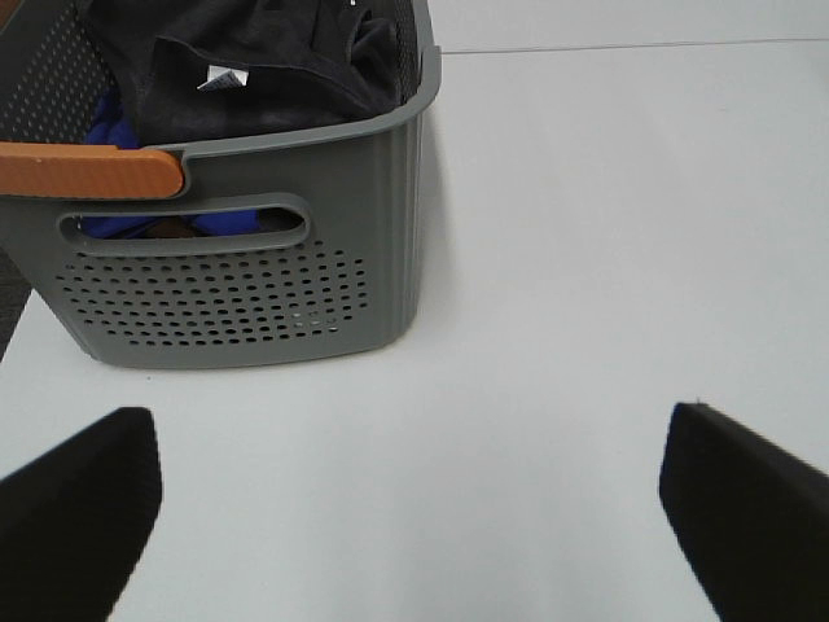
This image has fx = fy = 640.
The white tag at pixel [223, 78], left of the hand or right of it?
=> left
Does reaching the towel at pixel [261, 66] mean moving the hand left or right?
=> left
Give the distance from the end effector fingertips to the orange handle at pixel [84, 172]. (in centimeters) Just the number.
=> 23
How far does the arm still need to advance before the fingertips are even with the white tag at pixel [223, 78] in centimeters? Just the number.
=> 34
